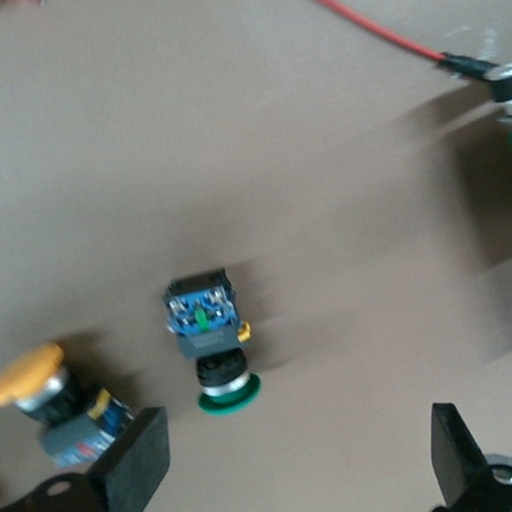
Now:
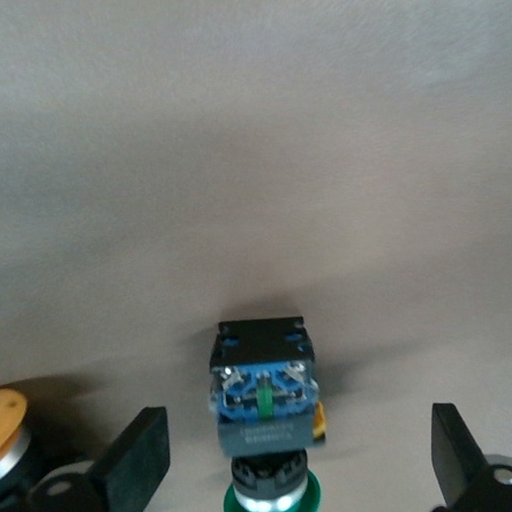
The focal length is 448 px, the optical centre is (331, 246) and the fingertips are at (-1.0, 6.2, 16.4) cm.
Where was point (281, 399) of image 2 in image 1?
[211, 316]
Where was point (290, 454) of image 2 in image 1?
[228, 354]
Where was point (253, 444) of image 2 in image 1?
[200, 348]
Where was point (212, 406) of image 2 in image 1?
[170, 327]
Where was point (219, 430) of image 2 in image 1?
[177, 342]
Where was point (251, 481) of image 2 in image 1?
[206, 374]
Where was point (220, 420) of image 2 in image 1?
[177, 335]
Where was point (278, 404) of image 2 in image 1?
[210, 319]
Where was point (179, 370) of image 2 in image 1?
[153, 318]
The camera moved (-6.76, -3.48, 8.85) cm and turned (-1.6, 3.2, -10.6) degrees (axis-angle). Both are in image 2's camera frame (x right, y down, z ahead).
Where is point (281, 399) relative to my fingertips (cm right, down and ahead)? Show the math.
Same point in image 1: (211, 316)
Lens distortion: small
Without the rotation = (211, 316) rotated by (1.6, -3.2, 10.6) degrees = (174, 279)
Shift in y = 279 − 399 = -120 px
Pixels from centre = 279 − 246 = 33 px
Depth = (focal length × move down − pixels from centre × move ahead) / shift = (448 × (-3.48) − 33 × 8.85) / (-120) = (-1559.04 − 292.05) / (-120) = -1851.09 / (-120) = 15.4 cm
Right of the camera = (x − centre x) × depth / focal length = (281 − 331) × 15.4 / 448 = -1.7 cm
Down from the camera = (y − centre y) × depth / focal length = (399 − 246) × 15.4 / 448 = 5.3 cm
Offset = (right, down, depth) − fingertips = (-1.7, 5.3, 15.4) − (-1.0, 6.2, 16.4) = (-0.7, -0.9, -1.0) cm
Between the fingers? maybe
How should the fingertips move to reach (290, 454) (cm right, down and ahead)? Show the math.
Same point in image 1: (228, 354)
Lens distortion: small
Without the rotation = (228, 354) rotated by (1.6, -3.2, 10.6) degrees = (185, 319)
Shift in y = 319 − 454 = -135 px
Pixels from centre = 319 − 246 = 73 px
Depth = (focal length × move down − pixels from centre × move ahead) / shift = (448 × (-3.48) − 73 × 8.85) / (-135) = (-1559.04 − 646.05) / (-135) = -2205.09 / (-135) = 16.3 cm
Right of the camera = (x − centre x) × depth / focal length = (290 − 331) × 16.3 / 448 = -1.5 cm
Down from the camera = (y − centre y) × depth / focal length = (454 − 246) × 16.3 / 448 = 7.6 cm
Offset = (right, down, depth) − fingertips = (-1.5, 7.6, 16.3) − (-1.0, 6.2, 16.4) = (-0.5, 1.4, -0.1) cm
Between the fingers? maybe
